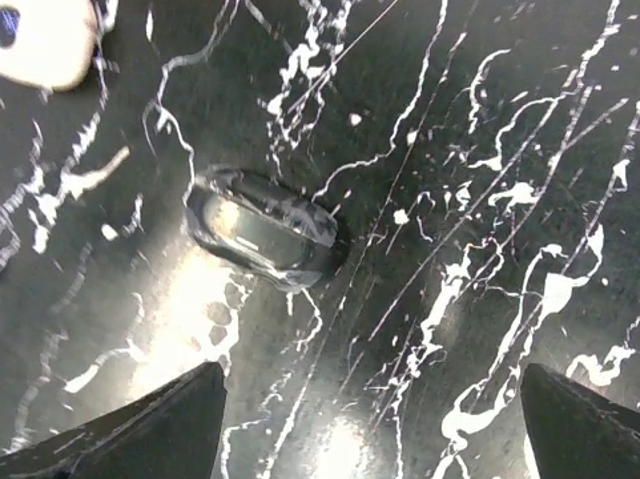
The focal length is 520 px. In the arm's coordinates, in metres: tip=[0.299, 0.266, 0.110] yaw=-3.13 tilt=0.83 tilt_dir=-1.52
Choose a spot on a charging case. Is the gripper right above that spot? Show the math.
Charging case: at (28, 29)
Going straight down, the gripper lands at: (380, 338)
Error right in the picture ~ -0.141 m
Error up in the picture ~ 0.132 m
Picture right, in the arm's axes = (cos(yaw), sin(yaw)) = (cos(-3.13), sin(-3.13)) = (-1.000, -0.012)
Picture up, in the arm's axes = (-sin(yaw), cos(yaw)) = (0.012, -1.000)
Move = error right * picture right + error up * picture up = -0.141 * (-1.000, -0.012) + 0.132 * (0.012, -1.000) = (0.143, -0.130) m
New position = tip + move = (0.299, 0.266) + (0.143, -0.130) = (0.442, 0.136) m
Length of the move = sqrt(0.143**2 + (-0.130)**2) = 0.193 m
Lined up (within 0.02 m)? 0.193 >= 0.02, so no
